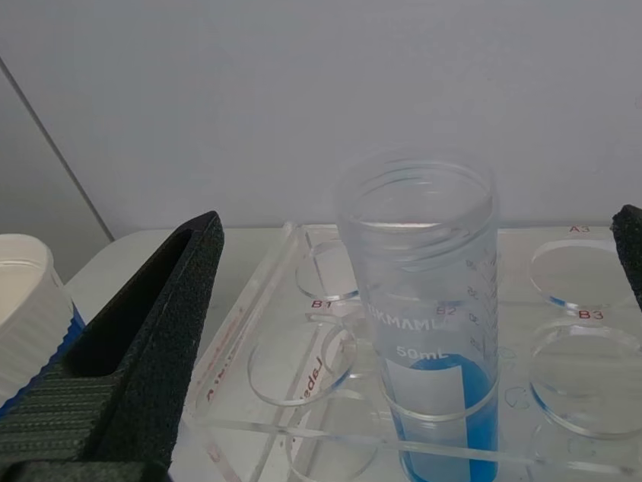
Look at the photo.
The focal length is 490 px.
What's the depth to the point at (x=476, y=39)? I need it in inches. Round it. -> 8 inches
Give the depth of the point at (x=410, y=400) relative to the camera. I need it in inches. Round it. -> 4 inches
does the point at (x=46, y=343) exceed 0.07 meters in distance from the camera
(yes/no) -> Yes
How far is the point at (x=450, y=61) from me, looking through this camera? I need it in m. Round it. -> 0.22 meters
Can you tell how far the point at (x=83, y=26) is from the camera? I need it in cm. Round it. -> 28 centimeters
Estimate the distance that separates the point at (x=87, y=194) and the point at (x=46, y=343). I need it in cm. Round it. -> 23 centimeters
